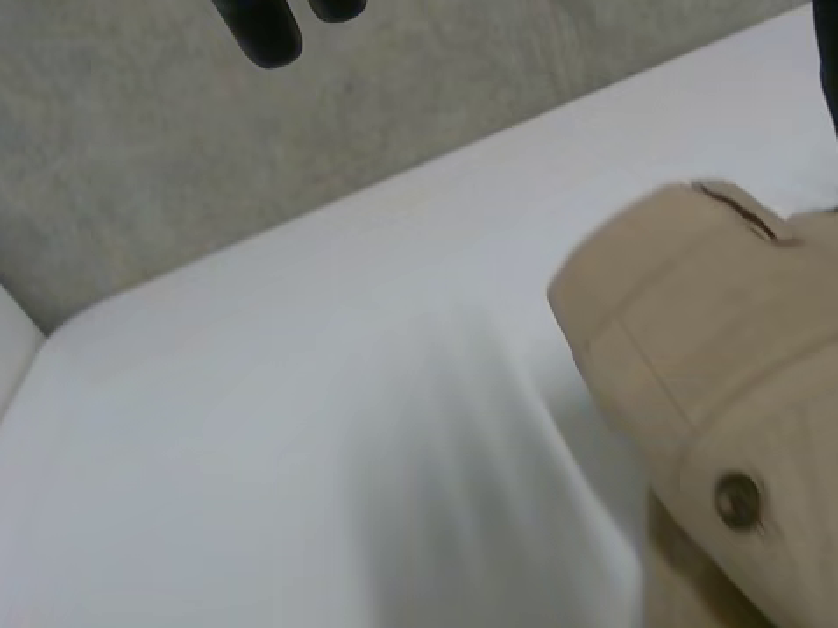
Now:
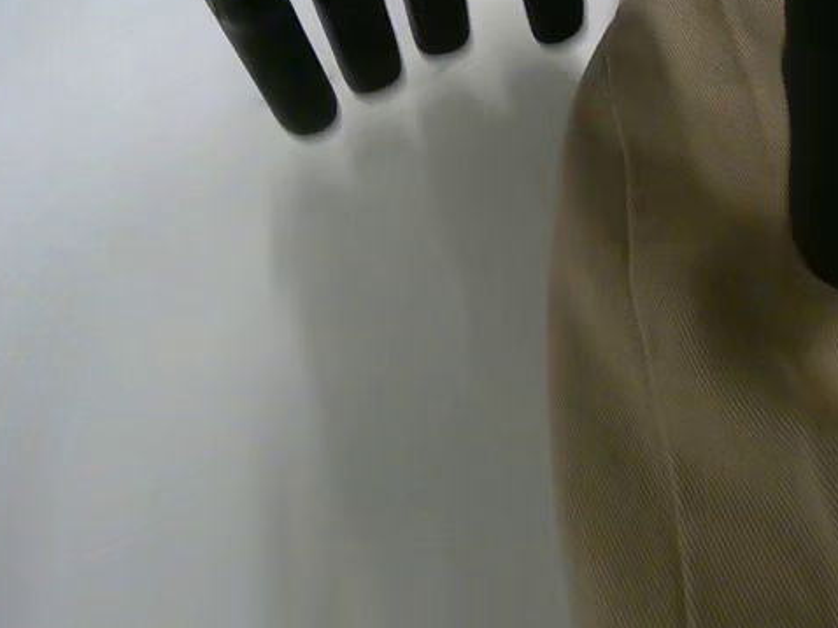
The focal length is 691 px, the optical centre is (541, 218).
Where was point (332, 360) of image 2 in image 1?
out of view
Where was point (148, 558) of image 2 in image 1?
out of view
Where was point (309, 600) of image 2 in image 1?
out of view
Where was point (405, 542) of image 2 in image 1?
out of view
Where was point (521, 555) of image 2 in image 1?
out of view
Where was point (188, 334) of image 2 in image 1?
out of view
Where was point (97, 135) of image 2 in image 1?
out of view
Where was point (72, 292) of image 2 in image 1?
out of view
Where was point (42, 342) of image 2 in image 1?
out of view
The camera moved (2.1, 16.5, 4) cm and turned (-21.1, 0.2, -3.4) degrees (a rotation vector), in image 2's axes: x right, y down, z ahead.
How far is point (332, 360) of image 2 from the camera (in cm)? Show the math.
In image 1: out of view, so can't triangulate
Estimated depth ≈ 22.6 cm
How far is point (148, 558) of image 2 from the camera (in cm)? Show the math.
In image 1: out of view, so can't triangulate
Estimated depth ≈ 21.7 cm
